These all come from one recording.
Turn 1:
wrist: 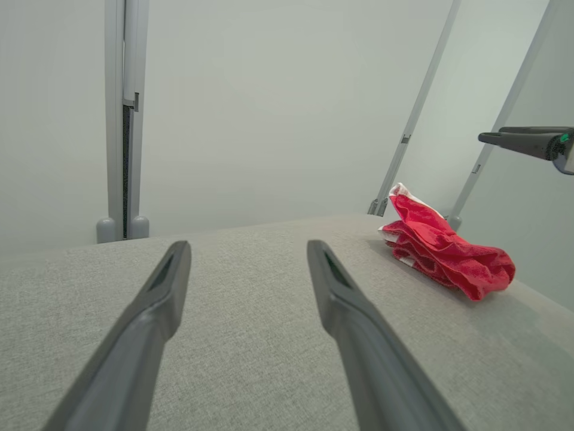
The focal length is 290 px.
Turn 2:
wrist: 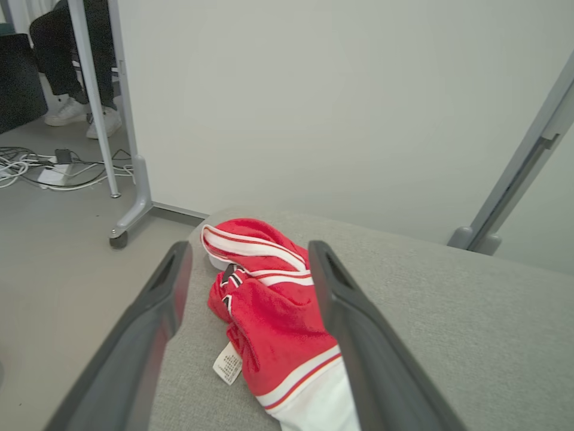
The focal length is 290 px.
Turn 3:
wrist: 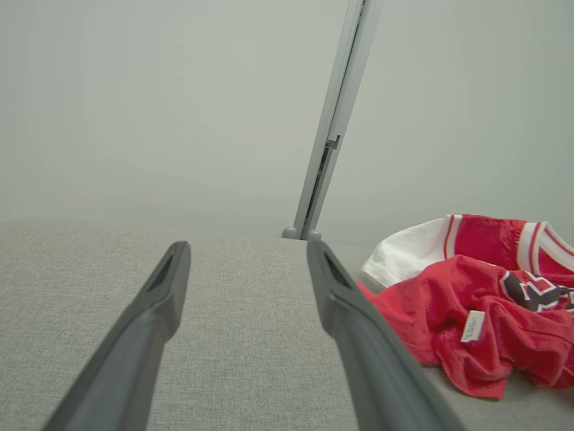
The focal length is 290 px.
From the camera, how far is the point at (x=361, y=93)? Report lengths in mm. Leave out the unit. 702
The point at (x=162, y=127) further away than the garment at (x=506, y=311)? Yep.
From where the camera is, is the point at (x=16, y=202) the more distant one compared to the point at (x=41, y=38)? Yep.
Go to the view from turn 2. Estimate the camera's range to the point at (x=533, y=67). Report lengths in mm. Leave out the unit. 582
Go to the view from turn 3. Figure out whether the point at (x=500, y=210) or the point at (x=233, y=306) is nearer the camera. point at (x=233, y=306)
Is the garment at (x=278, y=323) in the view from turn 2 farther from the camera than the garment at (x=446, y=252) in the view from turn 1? Nope.
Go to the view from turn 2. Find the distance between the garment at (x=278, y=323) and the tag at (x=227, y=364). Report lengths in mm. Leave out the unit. 71
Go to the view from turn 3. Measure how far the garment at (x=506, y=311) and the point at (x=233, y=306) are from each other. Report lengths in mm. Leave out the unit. 237
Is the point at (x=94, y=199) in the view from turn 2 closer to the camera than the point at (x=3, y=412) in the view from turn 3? Nope.
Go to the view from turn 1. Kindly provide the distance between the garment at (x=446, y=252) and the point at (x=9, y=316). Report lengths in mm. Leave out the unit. 436
